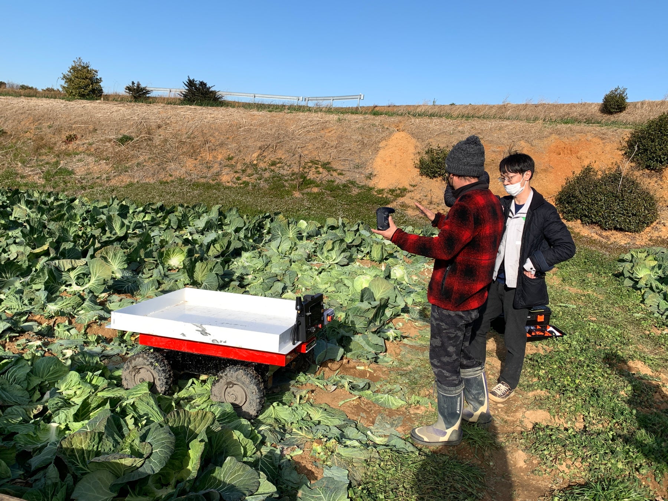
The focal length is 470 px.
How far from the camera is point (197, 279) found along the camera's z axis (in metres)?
6.29

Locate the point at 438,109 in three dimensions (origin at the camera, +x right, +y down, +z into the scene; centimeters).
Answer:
(605, -818, 2708)

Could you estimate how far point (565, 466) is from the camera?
3477 mm

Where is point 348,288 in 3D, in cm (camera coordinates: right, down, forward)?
(20, 53, 650)

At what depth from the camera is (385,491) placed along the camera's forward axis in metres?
3.10

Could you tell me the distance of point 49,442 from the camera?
2990 millimetres

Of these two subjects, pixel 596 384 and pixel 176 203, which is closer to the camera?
pixel 596 384

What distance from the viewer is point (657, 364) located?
5348 millimetres

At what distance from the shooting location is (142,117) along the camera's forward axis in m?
25.8

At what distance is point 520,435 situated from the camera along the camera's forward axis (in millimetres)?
3836

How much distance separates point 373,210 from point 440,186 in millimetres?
4264

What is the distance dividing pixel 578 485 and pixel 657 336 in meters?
4.09

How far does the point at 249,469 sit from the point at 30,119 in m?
29.9

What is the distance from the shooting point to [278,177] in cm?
2158

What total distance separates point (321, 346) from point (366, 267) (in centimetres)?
295

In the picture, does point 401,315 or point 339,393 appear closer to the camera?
point 339,393

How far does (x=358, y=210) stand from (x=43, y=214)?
1093cm

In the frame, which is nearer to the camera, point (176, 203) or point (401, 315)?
point (401, 315)

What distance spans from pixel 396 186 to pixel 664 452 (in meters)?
17.8

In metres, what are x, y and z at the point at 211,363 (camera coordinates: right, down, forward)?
(-1.01, 0.93, 3.85)

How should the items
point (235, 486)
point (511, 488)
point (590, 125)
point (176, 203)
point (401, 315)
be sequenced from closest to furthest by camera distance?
point (235, 486)
point (511, 488)
point (401, 315)
point (176, 203)
point (590, 125)

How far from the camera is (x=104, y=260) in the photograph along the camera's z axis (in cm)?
627

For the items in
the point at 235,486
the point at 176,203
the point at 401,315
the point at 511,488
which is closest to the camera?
the point at 235,486
